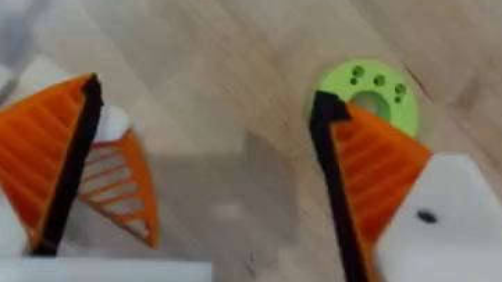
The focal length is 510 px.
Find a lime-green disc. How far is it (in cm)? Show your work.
Position in the image: (363, 82)
Edges: (333, 68), (417, 110)
Apparent span = √((417 − 333)² + (110 − 68)²) = 94 px
Physical span ≈ 7.7 cm
Depth = focal length × physical span ÷ apparent span = 510 × 7.7 ÷ 94 = 41.8 cm
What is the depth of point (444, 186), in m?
0.139
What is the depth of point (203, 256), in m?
0.391
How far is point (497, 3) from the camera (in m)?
0.458
